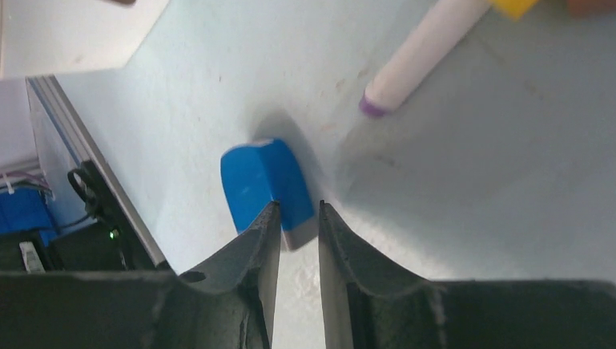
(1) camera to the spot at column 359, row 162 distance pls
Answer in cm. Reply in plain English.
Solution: Close to 14.1 centimetres.
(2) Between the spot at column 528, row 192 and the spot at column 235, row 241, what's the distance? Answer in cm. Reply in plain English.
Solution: About 8.7 centimetres.
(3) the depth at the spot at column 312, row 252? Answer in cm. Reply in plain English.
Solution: Looks like 17.9 centimetres.
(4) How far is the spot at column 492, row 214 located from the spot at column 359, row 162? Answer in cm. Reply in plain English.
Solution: 5.2 centimetres
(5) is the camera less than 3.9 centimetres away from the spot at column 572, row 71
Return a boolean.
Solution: False
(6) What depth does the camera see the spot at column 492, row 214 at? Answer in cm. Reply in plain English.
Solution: 11.2 centimetres, roughly.
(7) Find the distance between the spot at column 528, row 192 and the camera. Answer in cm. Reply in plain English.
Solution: 10.3 centimetres from the camera.
